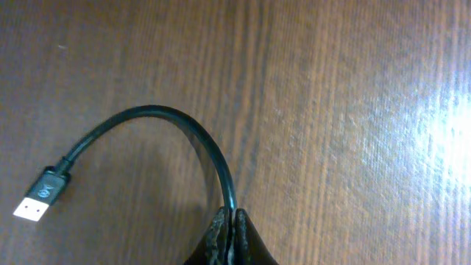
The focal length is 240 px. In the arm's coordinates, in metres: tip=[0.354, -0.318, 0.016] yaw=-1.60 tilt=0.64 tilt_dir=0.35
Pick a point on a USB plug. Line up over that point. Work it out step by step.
USB plug: at (49, 185)
Spot straight below the gripper: (246, 209)
Offset right in the image ≈ -0.119 m
Offset up in the image ≈ 0.010 m
Image right, in the arm's axes = (cos(yaw), sin(yaw)) = (cos(-1.60), sin(-1.60)) = (-0.029, -1.000)
Image up, in the arm's axes = (-sin(yaw), cos(yaw)) = (1.000, -0.029)
Move = offset right × image right + offset up × image up = -0.119 × (-0.029, -1.000) + 0.010 × (1.000, -0.029) = (0.013, 0.119) m
New position = tip + move = (0.354, -0.318) + (0.013, 0.119) = (0.367, -0.199) m
Length of the move = √(0.013² + 0.119²) = 0.120 m
Lined up before the move (within 0.02 m)? 0.120 ≥ 0.02, so no
